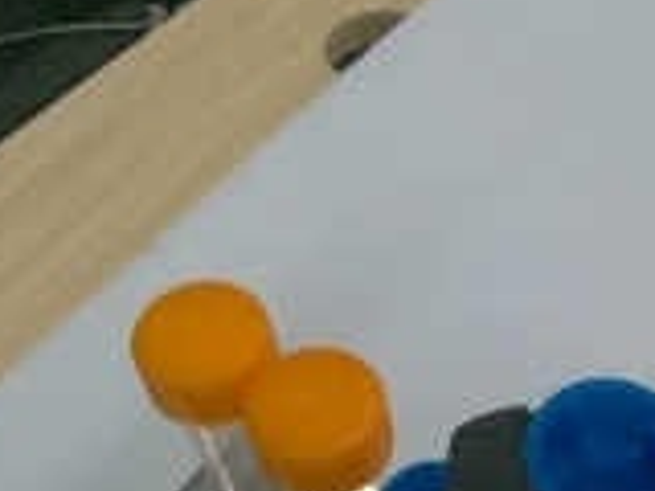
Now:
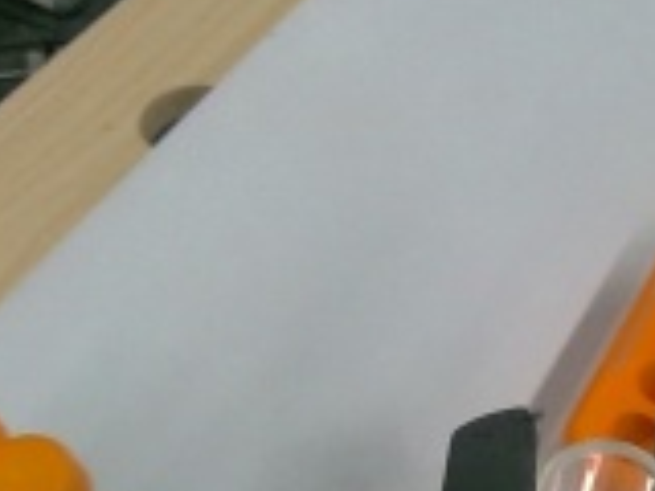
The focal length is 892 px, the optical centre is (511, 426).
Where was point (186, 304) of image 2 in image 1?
[381, 243]
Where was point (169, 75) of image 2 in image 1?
[355, 1]
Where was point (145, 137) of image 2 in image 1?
[329, 62]
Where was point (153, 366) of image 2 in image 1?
[343, 308]
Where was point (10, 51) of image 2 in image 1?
[135, 2]
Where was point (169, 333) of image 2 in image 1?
[362, 273]
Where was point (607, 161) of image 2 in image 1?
out of view
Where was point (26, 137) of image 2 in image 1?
[201, 51]
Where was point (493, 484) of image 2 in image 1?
on the gripper
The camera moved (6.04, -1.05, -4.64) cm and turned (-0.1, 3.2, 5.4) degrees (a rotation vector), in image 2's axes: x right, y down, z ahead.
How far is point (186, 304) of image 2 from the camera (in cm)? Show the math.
Match in image 1: (381, 243)
Lens distortion: small
With the camera's turn undone = (381, 243) rotated by (0.1, -3.2, -5.4) degrees = (313, 255)
Shift in x = 313 - 186 = 127 px
Pixels from centre = 313 - 511 = -198 px
Depth = (focal length × move right - pixels from centre × move ahead) / shift = (892 × 6.04 - (-198) × (-4.64)) / 127 = (5387.68 - 918.72) / 127 = 4468.96 / 127 = 35.2 cm
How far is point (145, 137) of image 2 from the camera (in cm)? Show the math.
Match in image 1: (329, 62)
Lens distortion: small
With the camera's turn undone = (329, 62) rotated by (0.1, -3.2, -5.4) degrees = (242, 76)
Shift in x = 242 - 145 = 97 px
Pixels from centre = 242 - 511 = -269 px
Depth = (focal length × move right - pixels from centre × move ahead) / shift = (892 × 6.04 - (-269) × (-4.64)) / 97 = (5387.68 - 1248.16) / 97 = 4139.52 / 97 = 42.7 cm
